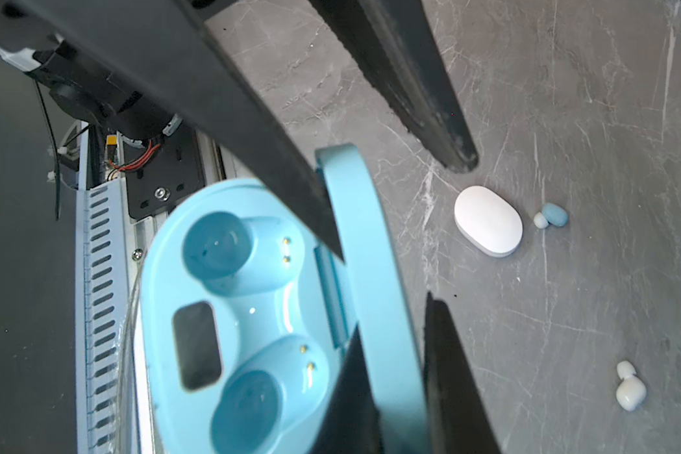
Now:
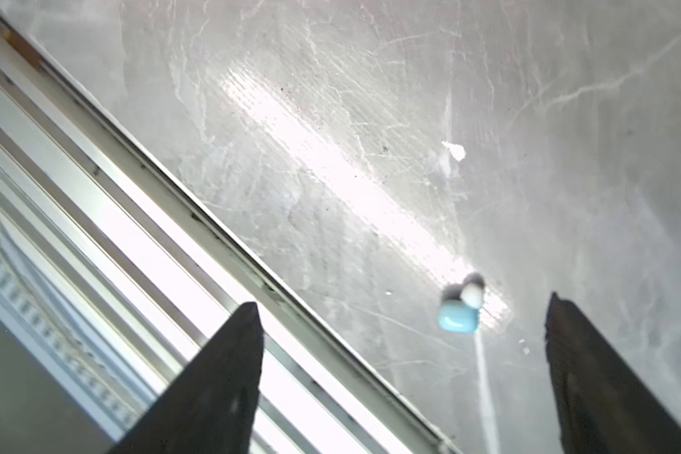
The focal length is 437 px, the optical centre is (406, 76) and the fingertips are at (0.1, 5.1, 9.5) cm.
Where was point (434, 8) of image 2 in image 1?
[519, 362]
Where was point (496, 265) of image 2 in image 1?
out of view
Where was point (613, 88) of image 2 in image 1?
out of view
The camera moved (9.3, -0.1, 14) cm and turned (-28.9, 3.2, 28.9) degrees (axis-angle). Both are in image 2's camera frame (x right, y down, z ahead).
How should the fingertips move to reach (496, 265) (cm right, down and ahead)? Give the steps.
Match in image 1: out of view, so can't triangulate
Depth ~ 23.5 cm
Right of the camera ~ 4.9 cm
Down from the camera ~ 9.5 cm
From the fingertips = (right, down, depth) - fingertips = (4.9, 9.5, 23.5) - (0.1, 5.1, 9.5) = (4.8, 4.4, 14.0) cm
Between the fingers? no
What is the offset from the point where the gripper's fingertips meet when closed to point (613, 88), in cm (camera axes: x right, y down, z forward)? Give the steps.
Match in image 1: out of view, so can't triangulate
Depth ~ 22.3 cm
Right of the camera = (x - centre x) * depth / focal length = (613 - 406) * 22.3 / 437 = 10.6 cm
Down from the camera = (y - centre y) * depth / focal length = (88 - 76) * 22.3 / 437 = 0.6 cm
From the fingertips = (right, down, depth) - fingertips = (10.6, 0.6, 22.3) - (0.1, 5.1, 9.5) = (10.5, -4.5, 12.8) cm
Between the fingers? no
